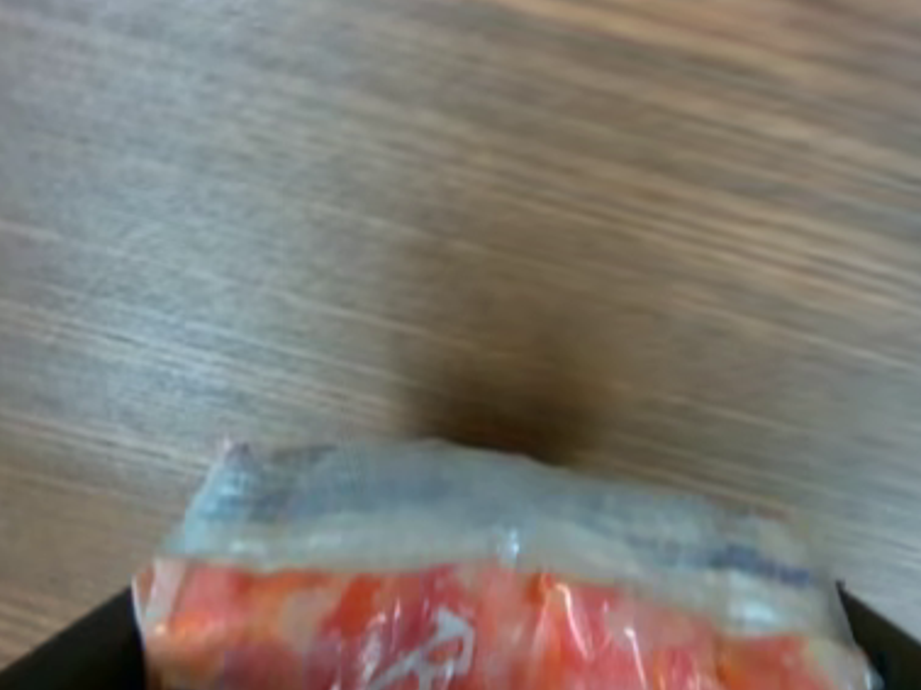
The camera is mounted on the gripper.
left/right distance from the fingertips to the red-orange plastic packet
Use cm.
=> Left by 0.6cm
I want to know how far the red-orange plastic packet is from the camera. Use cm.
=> 6.6cm
